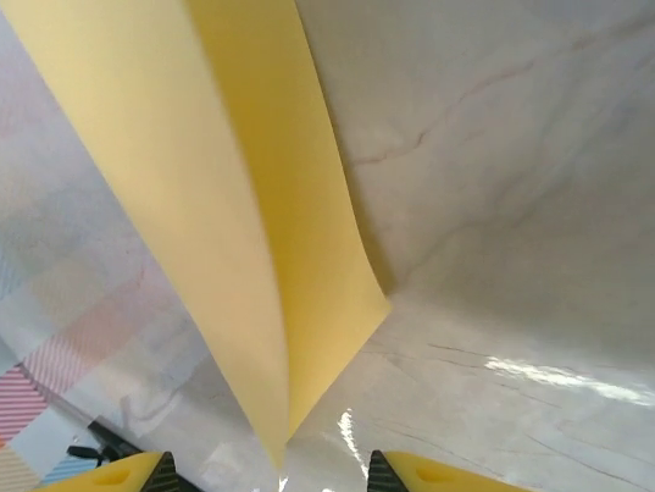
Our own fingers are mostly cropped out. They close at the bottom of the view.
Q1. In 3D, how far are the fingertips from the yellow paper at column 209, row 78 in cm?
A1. 7.9

